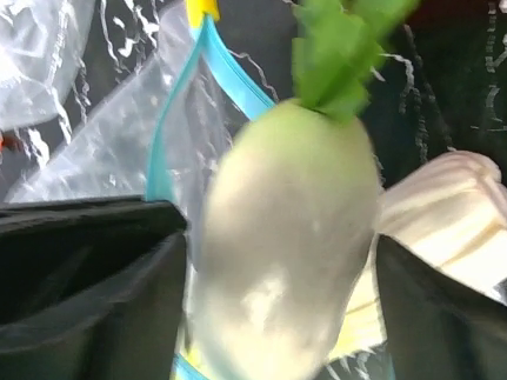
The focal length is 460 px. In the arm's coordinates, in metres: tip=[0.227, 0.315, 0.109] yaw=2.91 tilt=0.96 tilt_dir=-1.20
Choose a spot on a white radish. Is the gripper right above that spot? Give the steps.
White radish: pixel (277, 266)
Going straight down, the gripper lands at: (281, 248)
Offset right in the picture: about 0.010 m
Offset up in the picture: about -0.001 m
Picture right, in the arm's axes = (cos(yaw), sin(yaw)) = (cos(2.91), sin(2.91)) = (-0.973, 0.230)
Picture up, in the arm's axes = (-sin(yaw), cos(yaw)) = (-0.230, -0.973)
Move = offset right * picture right + offset up * picture up = 0.010 * (-0.973, 0.230) + (-0.001) * (-0.230, -0.973) = (-0.010, 0.003) m
New position = tip + move = (0.227, 0.315) + (-0.010, 0.003) = (0.217, 0.318) m
Distance to move = sqrt((-0.010)^2 + 0.003^2) = 0.010 m
Lined up (within 0.02 m)? 0.010 < 0.02, so yes
